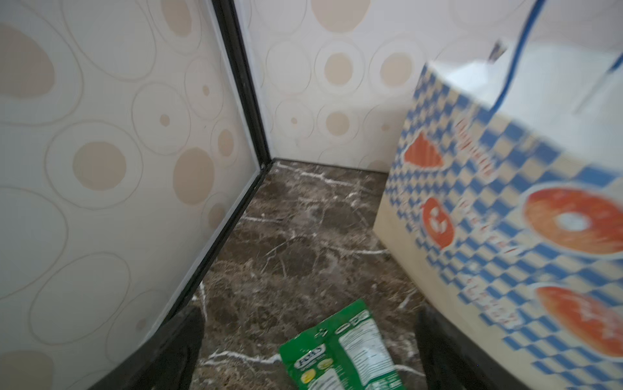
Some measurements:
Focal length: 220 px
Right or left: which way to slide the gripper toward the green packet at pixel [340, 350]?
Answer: right
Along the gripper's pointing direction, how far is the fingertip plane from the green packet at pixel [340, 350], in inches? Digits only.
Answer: 3.8
